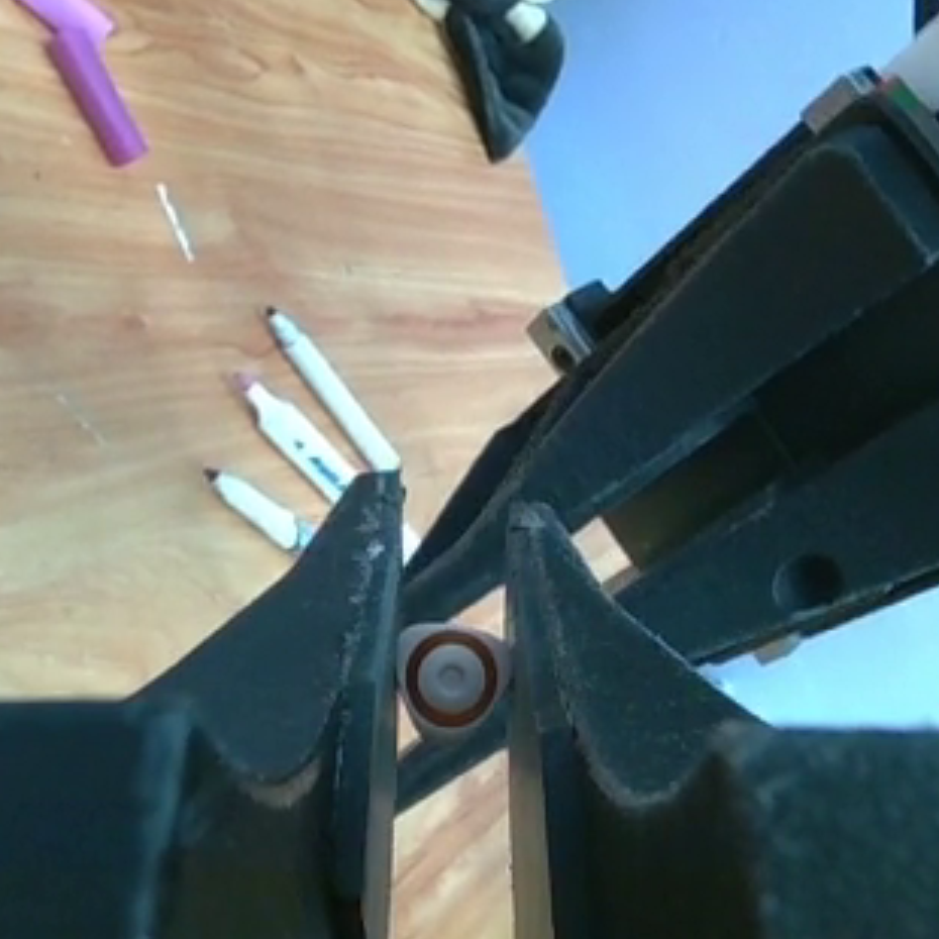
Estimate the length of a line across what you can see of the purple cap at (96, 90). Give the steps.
True span ≈ 4.1 cm
Opposite edges: (64, 32), (134, 159)
Span in the image = √((134 − 64)² + (159 − 32)²) = 145 px
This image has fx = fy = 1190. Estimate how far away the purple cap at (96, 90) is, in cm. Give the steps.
Depth = focal length × true span / span in the image = 1190 × 4.1 / 145 = 33.6 cm
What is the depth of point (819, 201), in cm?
15.6
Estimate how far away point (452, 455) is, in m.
0.516
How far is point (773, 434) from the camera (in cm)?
18.3
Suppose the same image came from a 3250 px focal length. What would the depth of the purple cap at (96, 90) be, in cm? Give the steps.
Depth = focal length × true span / span in the image = 3250 × 4.1 / 145 = 91.9 cm
